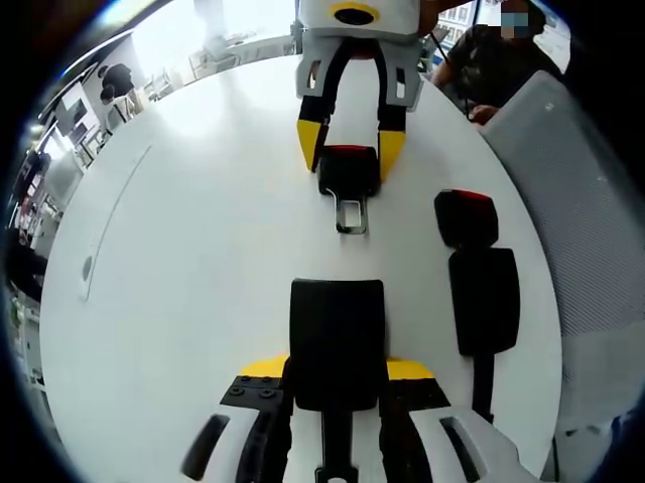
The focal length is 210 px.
is pixel (201,226) nearer to camera compared to pixel (263,354)
Yes or no?
No

How far is pixel (373,270) from pixel (403,297) in centimetres? Reply in plain English.
I get 2.8 centimetres.

What depth does the camera see pixel (513,229) at in centimetres? Reply in plain English.
Roughly 16.1 centimetres.

How far would I have to move to get from pixel (428,147) to pixel (162,188) in a straight line in centimetres? Reply in plain English.
Around 31.7 centimetres, point to point.

Estimate the distance from the camera to pixel (373,270). Answer in centimetres. Reply in plain English.
14.5 centimetres, roughly.

Camera distance of pixel (162,188) in centimetres? Reply in plain English.
18.7 centimetres, roughly.

